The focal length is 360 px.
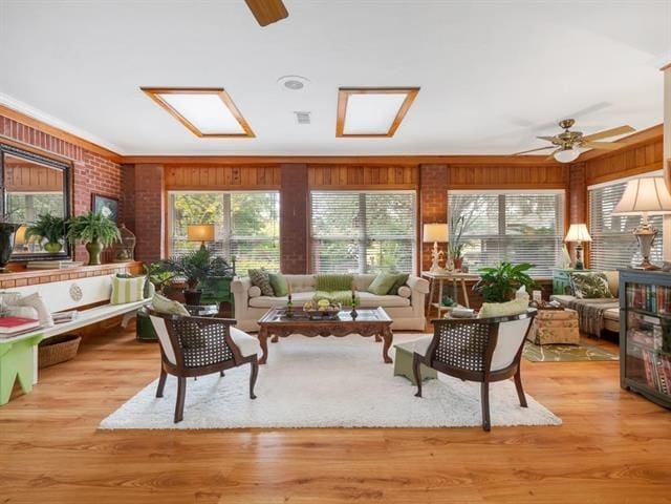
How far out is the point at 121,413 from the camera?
263cm

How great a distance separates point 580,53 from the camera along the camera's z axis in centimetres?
290

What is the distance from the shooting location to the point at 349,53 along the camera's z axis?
2922 mm

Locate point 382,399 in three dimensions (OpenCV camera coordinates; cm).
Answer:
(36, 115, 281)

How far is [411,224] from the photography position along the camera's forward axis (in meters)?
6.39

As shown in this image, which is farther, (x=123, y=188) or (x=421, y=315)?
(x=123, y=188)

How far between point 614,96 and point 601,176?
2466mm

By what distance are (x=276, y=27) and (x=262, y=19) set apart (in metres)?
0.77

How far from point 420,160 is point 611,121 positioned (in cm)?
257

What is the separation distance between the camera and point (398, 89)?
141 inches

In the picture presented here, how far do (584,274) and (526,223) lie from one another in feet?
4.97

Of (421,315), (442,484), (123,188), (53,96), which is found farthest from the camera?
(123,188)

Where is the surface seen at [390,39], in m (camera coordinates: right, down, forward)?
(0.42, -1.61, 2.74)

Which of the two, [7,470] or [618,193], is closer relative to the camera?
[7,470]

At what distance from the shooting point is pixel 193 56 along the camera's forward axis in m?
2.96

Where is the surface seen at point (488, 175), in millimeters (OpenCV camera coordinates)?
(2651, -1321, 6266)

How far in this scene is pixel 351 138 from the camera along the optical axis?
518 cm

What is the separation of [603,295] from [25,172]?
7469mm

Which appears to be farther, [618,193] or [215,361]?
[618,193]

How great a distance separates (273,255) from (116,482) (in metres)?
4.61

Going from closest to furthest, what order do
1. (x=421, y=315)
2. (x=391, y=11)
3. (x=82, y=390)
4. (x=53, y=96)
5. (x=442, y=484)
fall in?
(x=442, y=484) → (x=391, y=11) → (x=82, y=390) → (x=53, y=96) → (x=421, y=315)

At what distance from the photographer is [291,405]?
2.71 meters

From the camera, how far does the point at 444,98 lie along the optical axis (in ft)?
12.5
